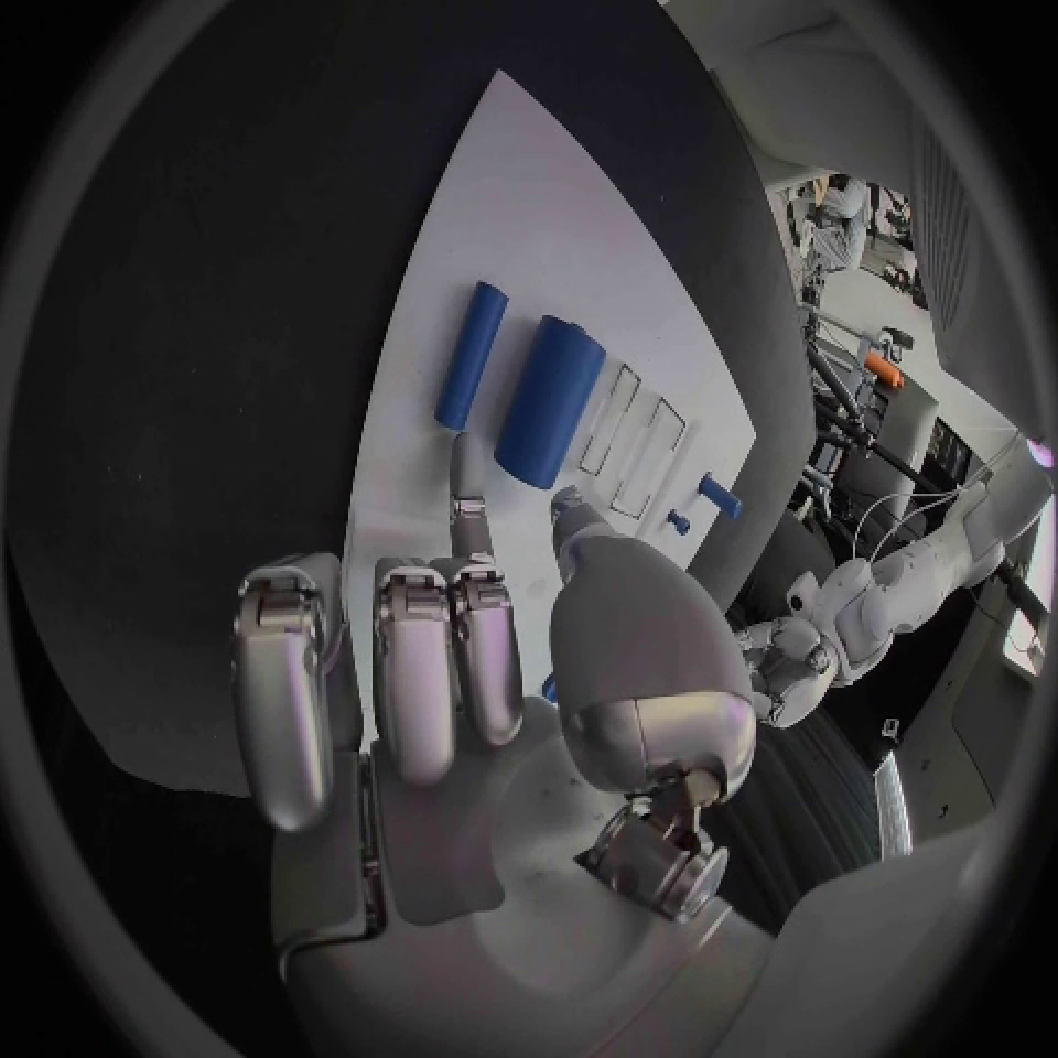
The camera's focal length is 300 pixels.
What's the actual width across the thick blue cylinder at 563,364, in centimetres? Digits only.
2.9
